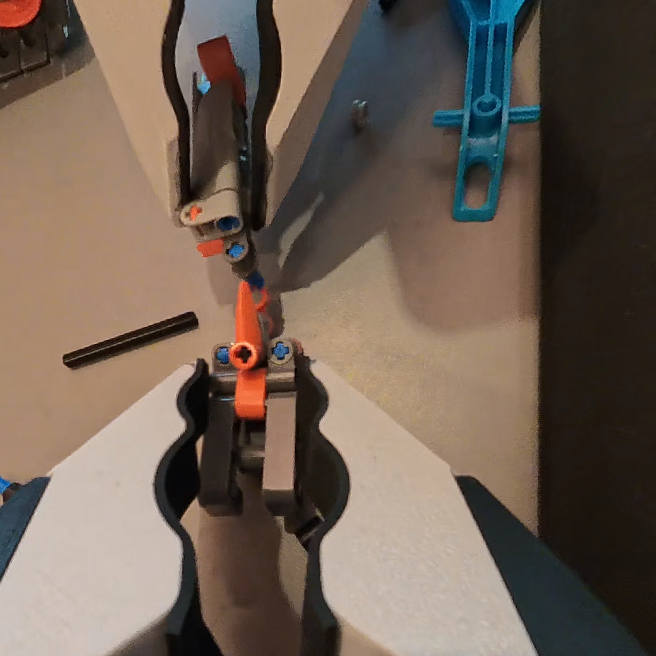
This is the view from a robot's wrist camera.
Going straight from the black axle at (130, 338) to the surface at (170, 522) covers 105 millimeters.
The direct distance between the surface at (347, 366) and the surface at (336, 62) works out to 75 millimeters.
The depth at the surface at (75, 626) is 60 millimeters.
